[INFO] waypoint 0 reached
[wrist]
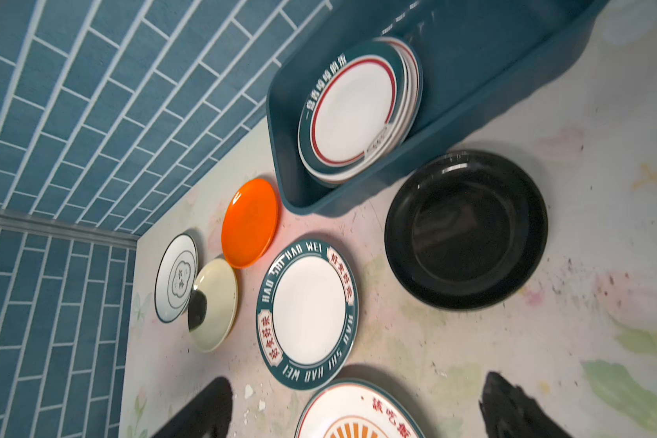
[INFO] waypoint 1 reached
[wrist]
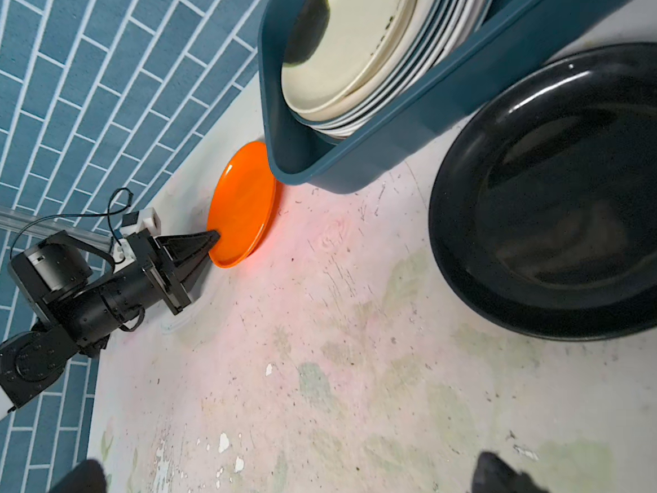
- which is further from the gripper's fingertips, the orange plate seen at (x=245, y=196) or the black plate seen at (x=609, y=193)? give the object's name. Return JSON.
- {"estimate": "orange plate"}
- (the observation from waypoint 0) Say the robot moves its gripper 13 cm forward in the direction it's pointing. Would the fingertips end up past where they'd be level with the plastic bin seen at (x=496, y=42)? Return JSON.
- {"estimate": false}
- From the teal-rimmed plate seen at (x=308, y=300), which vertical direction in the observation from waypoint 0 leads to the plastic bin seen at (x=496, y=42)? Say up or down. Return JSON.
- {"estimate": "up"}
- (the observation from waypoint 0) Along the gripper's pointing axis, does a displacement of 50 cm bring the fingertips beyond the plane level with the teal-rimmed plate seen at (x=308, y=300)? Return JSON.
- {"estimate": true}
